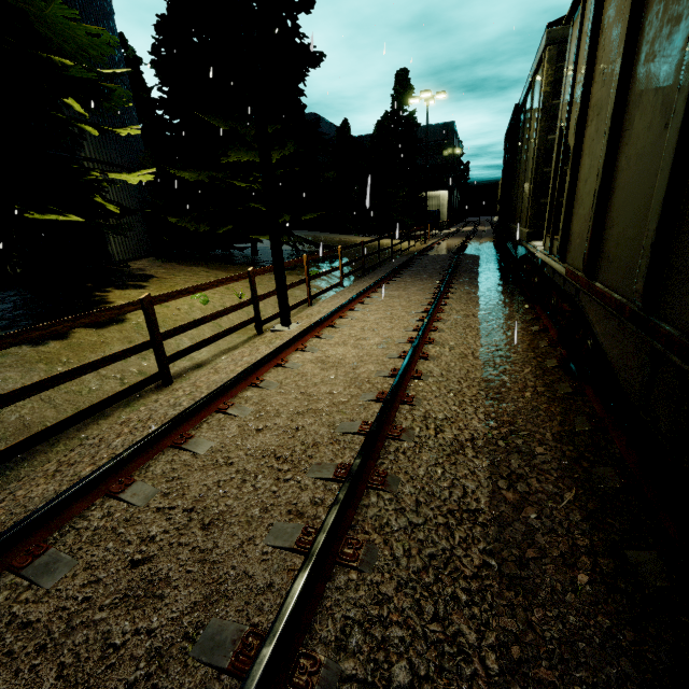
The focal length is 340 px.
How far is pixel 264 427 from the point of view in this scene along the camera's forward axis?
3.79 metres

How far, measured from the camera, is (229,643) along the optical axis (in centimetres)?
181

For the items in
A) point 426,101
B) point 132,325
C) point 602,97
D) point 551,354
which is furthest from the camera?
point 426,101

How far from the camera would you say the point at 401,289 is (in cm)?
1059

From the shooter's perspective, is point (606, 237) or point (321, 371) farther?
point (321, 371)

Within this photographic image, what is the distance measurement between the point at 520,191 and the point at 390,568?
907 centimetres

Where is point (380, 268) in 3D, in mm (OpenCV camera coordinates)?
(1660, -3494, 15859)

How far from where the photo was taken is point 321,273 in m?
10.4

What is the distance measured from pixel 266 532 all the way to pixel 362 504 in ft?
2.40

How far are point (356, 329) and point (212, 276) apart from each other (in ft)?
21.5

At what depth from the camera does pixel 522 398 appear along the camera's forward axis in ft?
13.4

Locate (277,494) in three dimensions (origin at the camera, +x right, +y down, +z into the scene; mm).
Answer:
(-554, 1236, 2836)

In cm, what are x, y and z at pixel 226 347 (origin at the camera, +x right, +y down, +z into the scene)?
(-235, 5, 687)

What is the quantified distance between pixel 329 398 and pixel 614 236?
318 cm

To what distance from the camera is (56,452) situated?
3826mm

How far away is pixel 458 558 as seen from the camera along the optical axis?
2.28 meters

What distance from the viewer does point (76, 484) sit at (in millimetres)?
2762

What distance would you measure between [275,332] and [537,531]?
19.7 ft

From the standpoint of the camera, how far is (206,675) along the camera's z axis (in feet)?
5.61

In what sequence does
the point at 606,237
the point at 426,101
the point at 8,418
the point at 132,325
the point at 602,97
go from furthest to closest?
the point at 426,101, the point at 132,325, the point at 8,418, the point at 602,97, the point at 606,237

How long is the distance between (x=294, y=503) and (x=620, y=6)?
4.76 meters

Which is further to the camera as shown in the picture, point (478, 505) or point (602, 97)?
point (602, 97)

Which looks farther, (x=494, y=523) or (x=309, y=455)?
(x=309, y=455)
